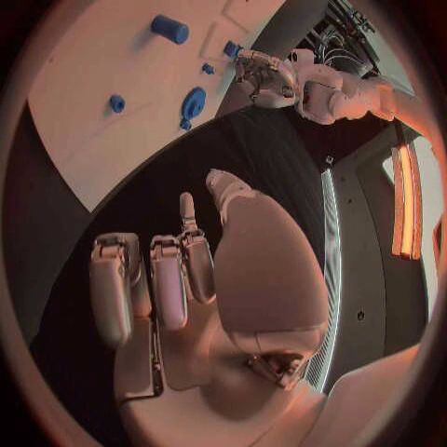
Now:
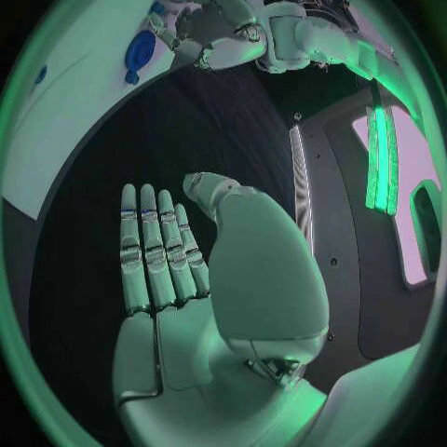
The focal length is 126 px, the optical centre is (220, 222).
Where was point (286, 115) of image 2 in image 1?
[318, 160]
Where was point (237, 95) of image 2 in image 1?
[272, 139]
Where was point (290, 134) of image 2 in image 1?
[321, 178]
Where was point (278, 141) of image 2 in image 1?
[310, 185]
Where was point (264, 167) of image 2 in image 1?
[295, 212]
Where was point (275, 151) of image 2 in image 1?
[306, 196]
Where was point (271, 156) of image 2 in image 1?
[302, 201]
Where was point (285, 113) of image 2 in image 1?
[317, 158]
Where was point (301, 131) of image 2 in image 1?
[332, 175]
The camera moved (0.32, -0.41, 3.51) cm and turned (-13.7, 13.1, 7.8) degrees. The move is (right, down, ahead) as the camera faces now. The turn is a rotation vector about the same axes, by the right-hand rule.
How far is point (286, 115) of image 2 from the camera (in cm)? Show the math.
Match in image 1: (318, 160)
Lens distortion: too large to triangulate
Depth by eye ≈ 221.4 cm
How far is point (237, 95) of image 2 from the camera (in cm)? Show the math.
Match in image 1: (272, 139)
Lens distortion: too large to triangulate
Depth by eye ≈ 108.8 cm
